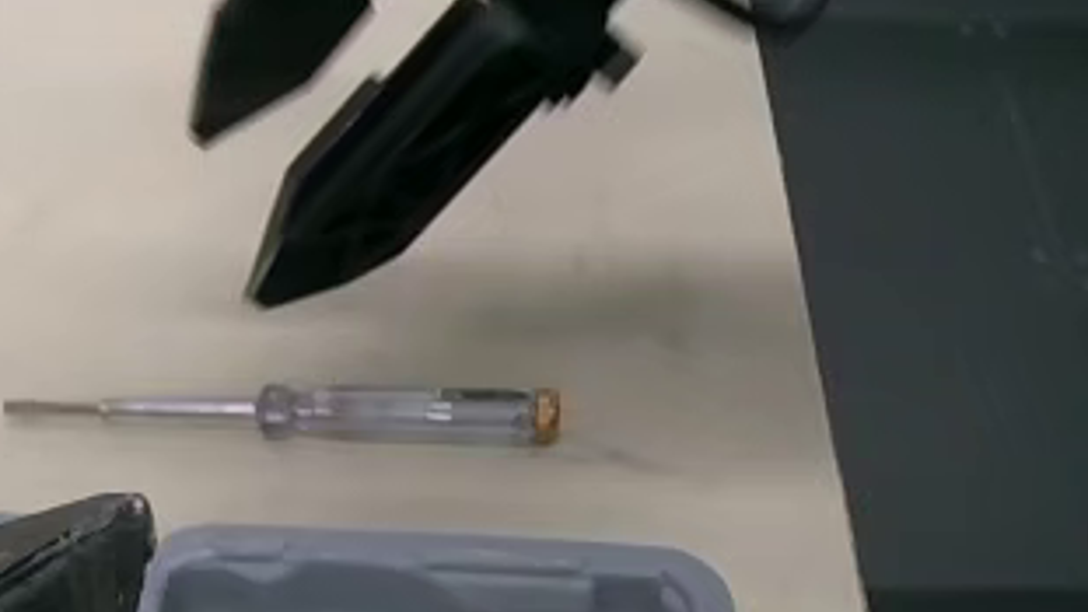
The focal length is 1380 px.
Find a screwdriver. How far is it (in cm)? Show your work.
Pixel: (285, 410)
Endpoints: (5, 406), (557, 418)
Apparent span = sqrt((557 - 5)^2 + (418 - 406)^2) = 552 px
Physical span: about 13.1 cm
Distance from the camera = focal length * physical span / apparent span = 1380 * 13.1 / 552 = 32.8 cm
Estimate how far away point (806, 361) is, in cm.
34.6
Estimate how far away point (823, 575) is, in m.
0.301
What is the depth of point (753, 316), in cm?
35.6
